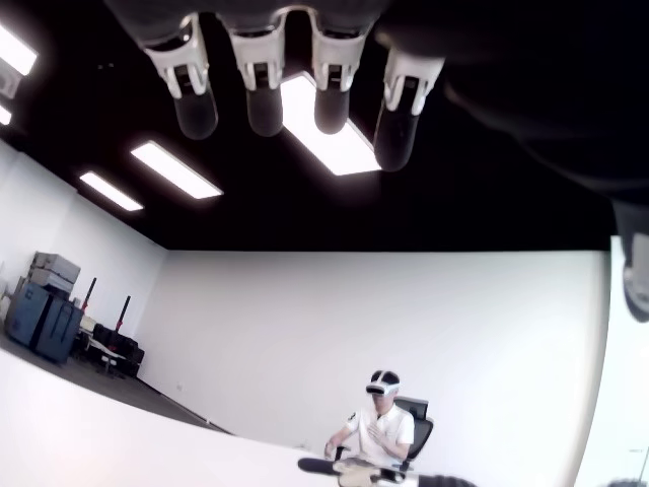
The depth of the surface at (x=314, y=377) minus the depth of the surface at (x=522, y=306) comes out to 2.1 ft.
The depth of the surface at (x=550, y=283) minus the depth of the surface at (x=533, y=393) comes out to 1.7 ft.
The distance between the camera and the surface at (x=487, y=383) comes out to 11.8 ft.
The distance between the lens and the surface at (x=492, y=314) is 13.1 ft.
